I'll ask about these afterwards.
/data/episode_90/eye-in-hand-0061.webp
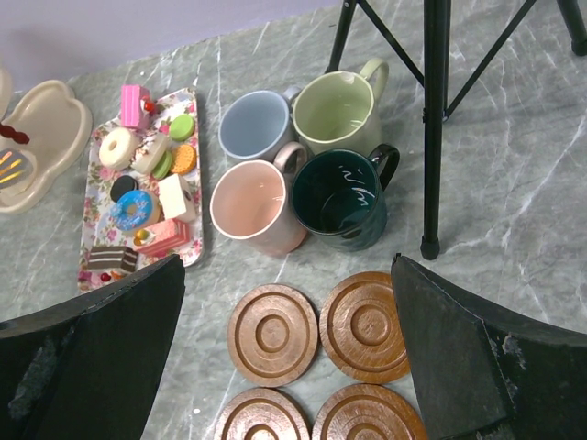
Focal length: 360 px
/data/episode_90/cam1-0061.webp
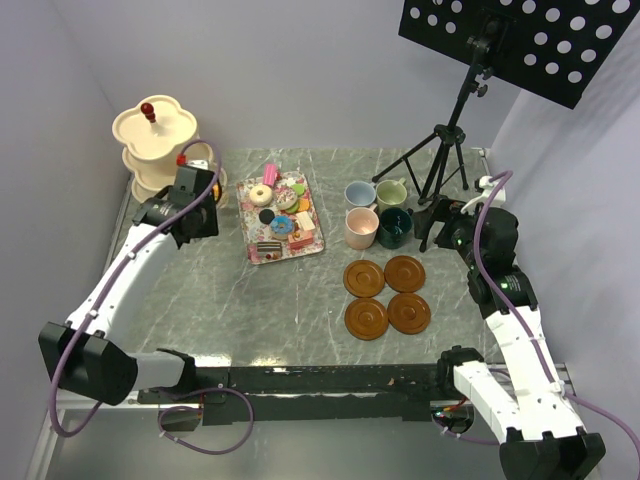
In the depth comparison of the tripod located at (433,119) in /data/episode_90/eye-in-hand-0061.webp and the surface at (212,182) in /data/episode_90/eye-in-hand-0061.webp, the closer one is the tripod located at (433,119) in /data/episode_90/eye-in-hand-0061.webp.
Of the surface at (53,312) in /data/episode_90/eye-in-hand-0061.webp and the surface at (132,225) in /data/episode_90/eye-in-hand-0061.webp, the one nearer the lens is the surface at (53,312) in /data/episode_90/eye-in-hand-0061.webp.
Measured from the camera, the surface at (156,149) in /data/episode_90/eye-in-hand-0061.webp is 50.5 cm away.
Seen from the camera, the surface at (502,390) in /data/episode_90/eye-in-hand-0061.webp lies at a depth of 6.7 cm.
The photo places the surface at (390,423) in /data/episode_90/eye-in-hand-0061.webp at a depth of 33.0 cm.
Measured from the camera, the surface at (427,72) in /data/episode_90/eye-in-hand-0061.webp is 24.6 cm away.
